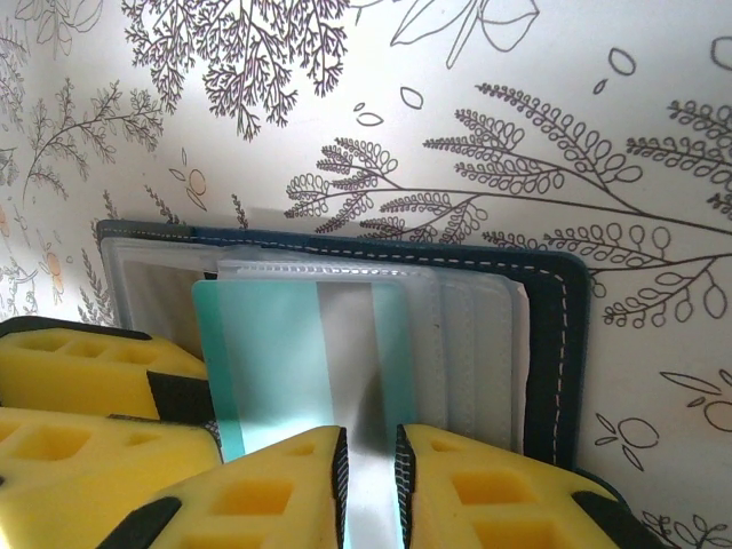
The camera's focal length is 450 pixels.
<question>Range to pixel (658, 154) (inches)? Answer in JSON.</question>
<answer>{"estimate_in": 2.5}</answer>
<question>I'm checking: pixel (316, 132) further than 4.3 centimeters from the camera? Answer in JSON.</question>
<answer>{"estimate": true}</answer>
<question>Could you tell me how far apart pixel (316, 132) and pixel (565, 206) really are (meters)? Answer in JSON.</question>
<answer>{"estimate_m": 0.054}</answer>
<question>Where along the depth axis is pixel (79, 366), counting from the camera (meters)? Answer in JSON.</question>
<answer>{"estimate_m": 0.111}</answer>
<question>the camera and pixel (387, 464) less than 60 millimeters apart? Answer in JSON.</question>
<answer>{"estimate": false}</answer>
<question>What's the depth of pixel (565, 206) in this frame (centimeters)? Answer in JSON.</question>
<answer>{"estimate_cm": 7.2}</answer>
